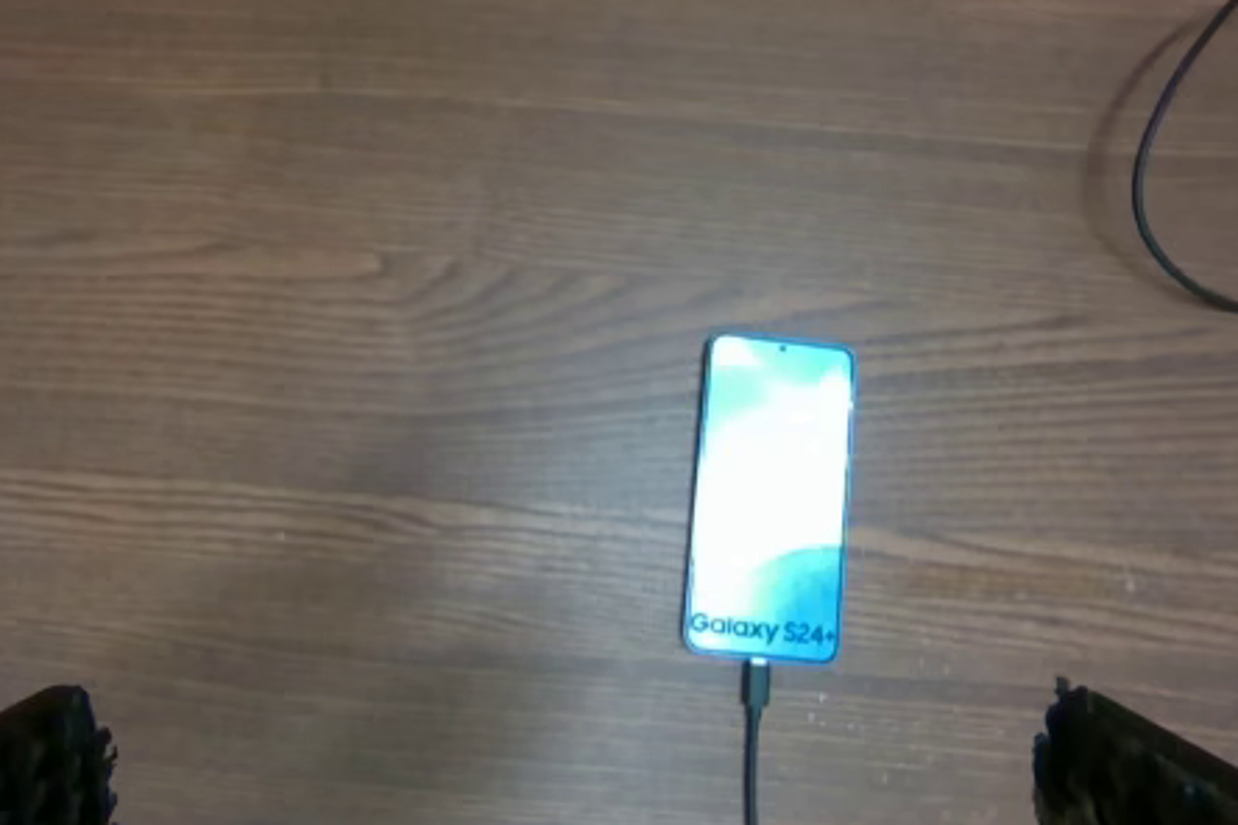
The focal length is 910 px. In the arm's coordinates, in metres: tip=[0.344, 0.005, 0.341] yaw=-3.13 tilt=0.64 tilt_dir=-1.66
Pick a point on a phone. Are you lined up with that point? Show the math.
Phone: pixel (779, 383)
Going straight down, the gripper lands at: (499, 620)
Error right in the image: about 0.137 m
Error up in the image: about 0.116 m
Image right, in the arm's axes = (cos(yaw), sin(yaw)) = (cos(-3.13), sin(-3.13)) = (-1.000, -0.012)
Image up, in the arm's axes = (-sin(yaw), cos(yaw)) = (0.012, -1.000)
Move = error right * image right + error up * image up = 0.137 * (-1.000, -0.012) + 0.116 * (0.012, -1.000) = (-0.136, -0.118) m
Target = tip + move = (0.344, 0.005) + (-0.136, -0.118) = (0.208, -0.113) m
Distance to move = sqrt((-0.136)^2 + (-0.118)^2) = 0.180 m
Lined up (within 0.02 m)? 0.180 >= 0.02, so no
